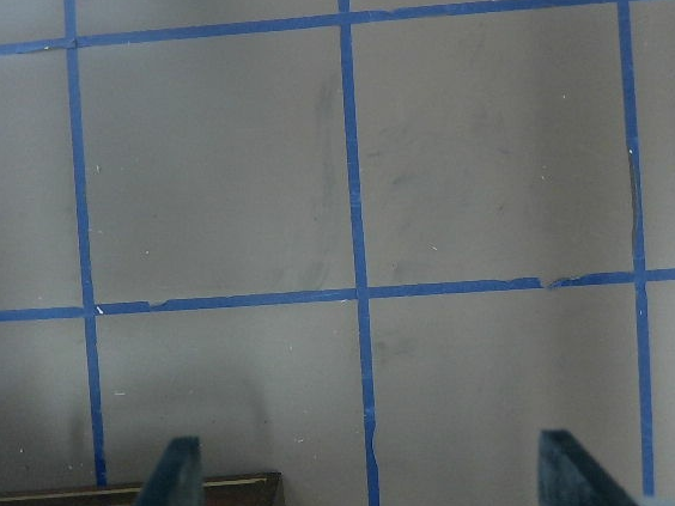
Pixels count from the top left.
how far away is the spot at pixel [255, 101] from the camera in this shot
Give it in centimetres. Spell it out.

forty-eight centimetres

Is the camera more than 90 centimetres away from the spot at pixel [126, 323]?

no

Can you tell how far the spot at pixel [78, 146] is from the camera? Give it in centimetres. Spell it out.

forty-nine centimetres

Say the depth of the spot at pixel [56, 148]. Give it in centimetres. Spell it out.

forty-nine centimetres

